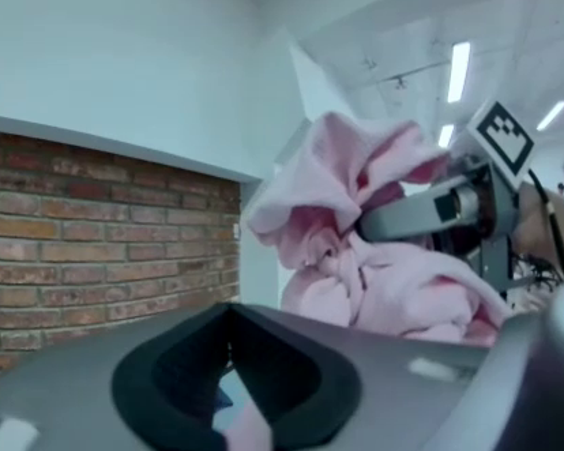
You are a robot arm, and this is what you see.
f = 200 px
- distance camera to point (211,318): 93 mm
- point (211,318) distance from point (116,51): 682 mm
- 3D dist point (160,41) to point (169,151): 399 mm
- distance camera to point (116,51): 315 mm
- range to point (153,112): 427 mm
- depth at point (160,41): 425 mm
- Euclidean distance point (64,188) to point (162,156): 289 mm
